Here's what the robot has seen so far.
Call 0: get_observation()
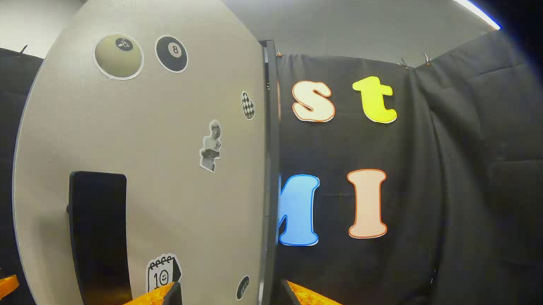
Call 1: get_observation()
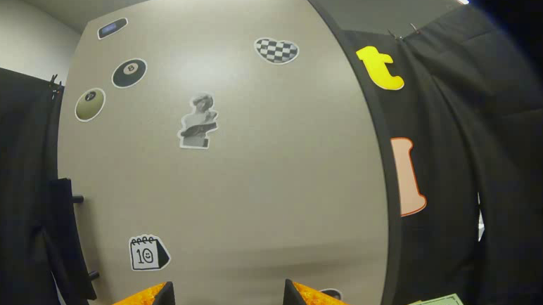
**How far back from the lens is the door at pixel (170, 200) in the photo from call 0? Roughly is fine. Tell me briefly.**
18 cm, roughly.

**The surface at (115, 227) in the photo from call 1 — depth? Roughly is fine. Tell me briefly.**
That's 17 cm.

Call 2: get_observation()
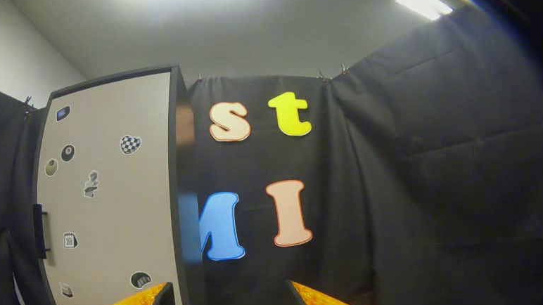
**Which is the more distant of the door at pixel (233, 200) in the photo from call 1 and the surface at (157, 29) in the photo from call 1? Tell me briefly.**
The surface at (157, 29) in the photo from call 1 is further away.

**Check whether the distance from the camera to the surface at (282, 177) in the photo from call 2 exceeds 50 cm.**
yep

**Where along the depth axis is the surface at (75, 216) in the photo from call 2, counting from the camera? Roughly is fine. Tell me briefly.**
About 31 cm from the camera.

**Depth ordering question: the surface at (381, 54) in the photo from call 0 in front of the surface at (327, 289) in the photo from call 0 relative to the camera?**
nope

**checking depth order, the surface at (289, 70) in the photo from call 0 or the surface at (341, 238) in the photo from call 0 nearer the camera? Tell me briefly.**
Going with the surface at (341, 238) in the photo from call 0.

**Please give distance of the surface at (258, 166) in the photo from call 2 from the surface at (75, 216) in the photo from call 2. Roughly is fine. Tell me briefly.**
They're about 73 cm apart.

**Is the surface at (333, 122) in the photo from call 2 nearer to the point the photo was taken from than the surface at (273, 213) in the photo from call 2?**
nope

